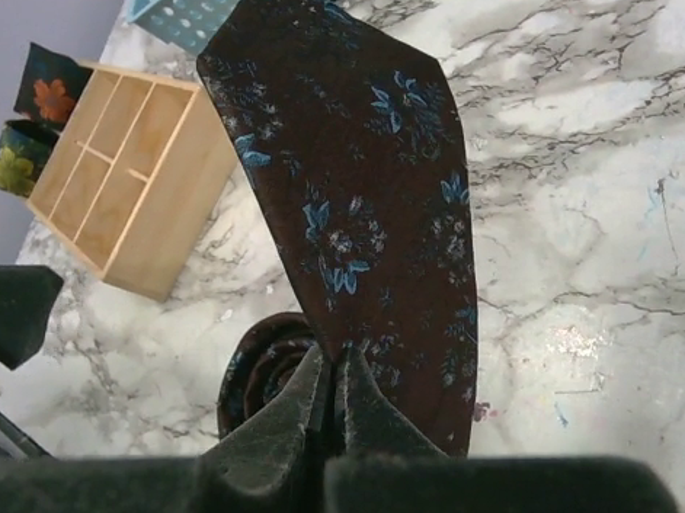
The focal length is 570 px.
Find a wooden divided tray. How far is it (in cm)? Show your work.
Location: (128, 189)
Opposite edges: (94, 274), (173, 80)
Size in the image = √((173 - 94)² + (274 - 80)²) = 209 px
True size ≈ 16.1 cm
Depth = focal length × true size / size in the image = 570 × 16.1 / 209 = 43.9 cm
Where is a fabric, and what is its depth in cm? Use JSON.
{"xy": [341, 119], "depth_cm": 15.3}
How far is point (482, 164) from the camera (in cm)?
29.7
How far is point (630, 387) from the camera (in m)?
0.219
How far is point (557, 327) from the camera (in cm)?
24.4
